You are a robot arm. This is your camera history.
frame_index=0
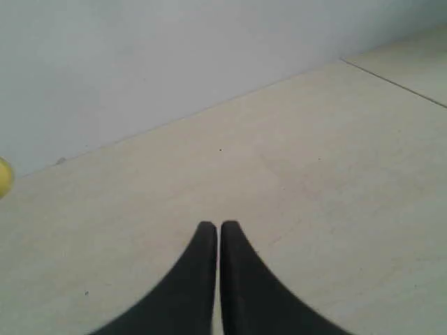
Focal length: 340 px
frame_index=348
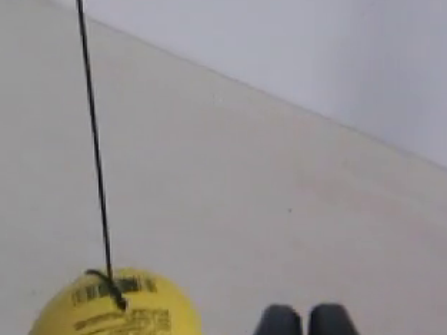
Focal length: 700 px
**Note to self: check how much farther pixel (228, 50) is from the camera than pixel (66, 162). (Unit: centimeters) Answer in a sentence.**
The distance from the camera to pixel (228, 50) minus the distance to pixel (66, 162) comes out to 12.1 centimetres.

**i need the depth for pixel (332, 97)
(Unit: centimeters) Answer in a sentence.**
The distance from the camera to pixel (332, 97) is 65.9 centimetres.

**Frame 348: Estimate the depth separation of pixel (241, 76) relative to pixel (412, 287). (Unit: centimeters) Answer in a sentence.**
Pixel (241, 76) sits deeper in the scene than pixel (412, 287), by 26.1 centimetres.

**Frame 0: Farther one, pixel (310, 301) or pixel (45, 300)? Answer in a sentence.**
Of pixel (310, 301) and pixel (45, 300), the more remote from the camera is pixel (45, 300).

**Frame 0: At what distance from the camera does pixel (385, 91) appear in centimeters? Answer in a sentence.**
The image puts pixel (385, 91) at a depth of 52.8 centimetres.

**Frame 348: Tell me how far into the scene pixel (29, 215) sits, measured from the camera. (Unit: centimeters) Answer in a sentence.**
The depth of pixel (29, 215) is 54.1 centimetres.

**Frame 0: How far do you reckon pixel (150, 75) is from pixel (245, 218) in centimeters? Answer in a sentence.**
The vector from pixel (150, 75) to pixel (245, 218) has a length of 35.6 centimetres.

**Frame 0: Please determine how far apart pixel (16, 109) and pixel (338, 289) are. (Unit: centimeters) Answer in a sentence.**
A string stretched from pixel (16, 109) to pixel (338, 289) would measure 59.3 centimetres.

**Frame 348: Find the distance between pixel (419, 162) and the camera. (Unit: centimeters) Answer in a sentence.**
The depth of pixel (419, 162) is 61.5 centimetres.

